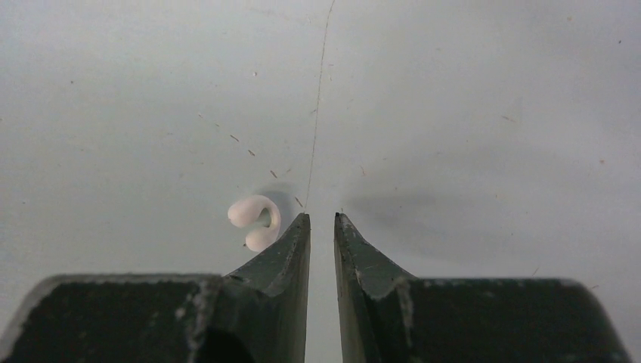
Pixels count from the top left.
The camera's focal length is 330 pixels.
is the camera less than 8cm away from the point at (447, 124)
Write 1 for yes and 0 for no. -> 0
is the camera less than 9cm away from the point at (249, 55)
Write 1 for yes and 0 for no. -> 0
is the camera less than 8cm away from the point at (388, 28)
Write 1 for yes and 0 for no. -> 0
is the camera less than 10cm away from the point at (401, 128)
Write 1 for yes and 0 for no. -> 0
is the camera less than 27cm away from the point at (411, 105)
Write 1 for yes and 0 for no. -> 1
